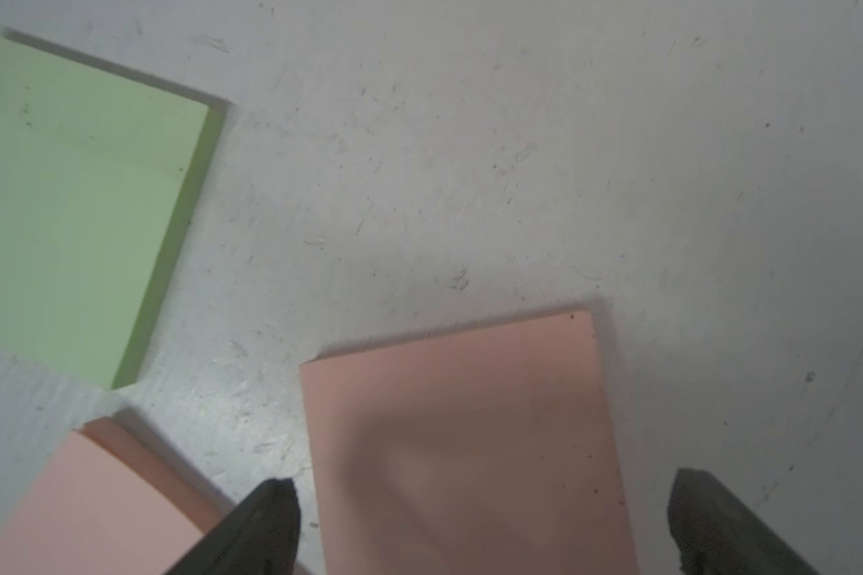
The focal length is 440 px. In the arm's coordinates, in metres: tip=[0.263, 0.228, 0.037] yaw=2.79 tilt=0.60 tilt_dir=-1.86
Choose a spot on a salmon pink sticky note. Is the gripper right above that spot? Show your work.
Salmon pink sticky note: at (463, 406)
Where the gripper would land: (462, 455)
Gap right in the picture ≈ 0.000 m
Gap up in the picture ≈ 0.012 m
Picture right, in the arm's axes = (cos(yaw), sin(yaw)) = (cos(2.79), sin(2.79)) = (-0.939, 0.344)
Picture up, in the arm's axes = (-sin(yaw), cos(yaw)) = (-0.344, -0.939)
Move = gap right · picture right + gap up · picture up = 0.000 · (-0.939, 0.344) + 0.012 · (-0.344, -0.939) = (-0.004, -0.011) m
Target = tip + move = (0.263, 0.228) + (-0.004, -0.011) = (0.259, 0.217) m
Length of the move = √((-0.004)² + (-0.011)²) = 0.012 m
Lined up (within 0.02 m)? 0.012 < 0.02, so yes
